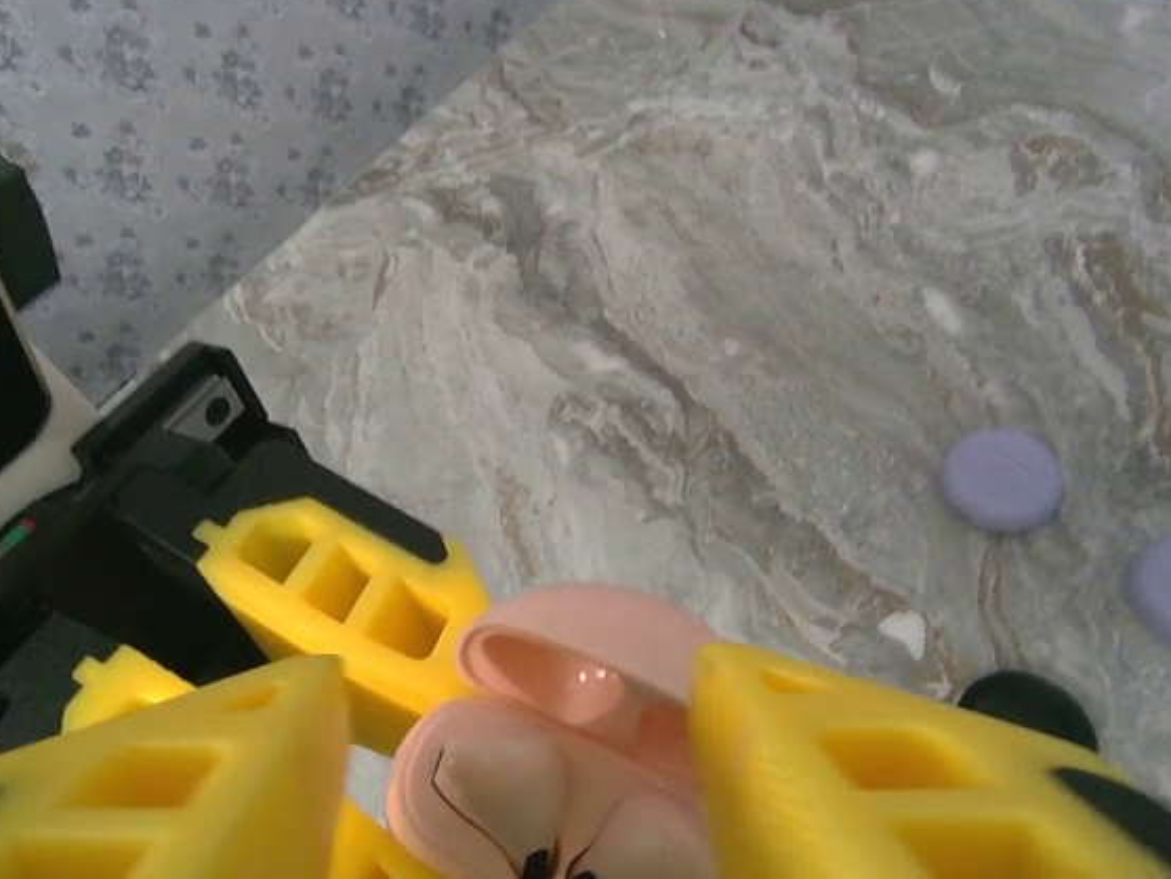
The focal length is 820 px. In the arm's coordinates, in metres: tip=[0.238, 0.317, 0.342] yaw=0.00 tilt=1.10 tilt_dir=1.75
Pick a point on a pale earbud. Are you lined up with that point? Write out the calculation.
Pale earbud: pixel (503, 783)
Going straight down, the gripper lands at: (563, 721)
Error right in the picture ≈ -0.008 m
Error up in the picture ≈ -0.007 m
Picture right, in the arm's axes = (cos(yaw), sin(yaw)) = (cos(0.00), sin(0.00)) = (1.000, 0.000)
Picture up, in the arm's axes = (-sin(yaw), cos(yaw)) = (0.000, 1.000)
Move = error right × picture right + error up × picture up = -0.008 × (1.000, 0.000) + (-0.007) × (0.000, 1.000) = (-0.008, -0.007) m
Target = tip + move = (0.238, 0.317) + (-0.008, -0.007) = (0.230, 0.310) m
Length of the move = √((-0.008)² + (-0.007)²) = 0.011 m
Lined up (within 0.02 m)? 0.011 < 0.02, so yes
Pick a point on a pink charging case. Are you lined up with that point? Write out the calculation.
Pink charging case: pixel (583, 667)
Going straight down, the gripper lands at: (563, 721)
Error right in the picture ≈ 0.004 m
Error up in the picture ≈ 0.006 m
Picture right, in the arm's axes = (cos(yaw), sin(yaw)) = (cos(0.00), sin(0.00)) = (1.000, 0.000)
Picture up, in the arm's axes = (-sin(yaw), cos(yaw)) = (0.000, 1.000)
Move = error right × picture right + error up × picture up = 0.004 × (1.000, 0.000) + 0.006 × (0.000, 1.000) = (0.004, 0.006) m
Target = tip + move = (0.238, 0.317) + (0.004, 0.006) = (0.242, 0.323) m
Length of the move = √(0.004² + 0.006²) = 0.007 m
Lined up (within 0.02 m)? 0.007 < 0.02, so yes
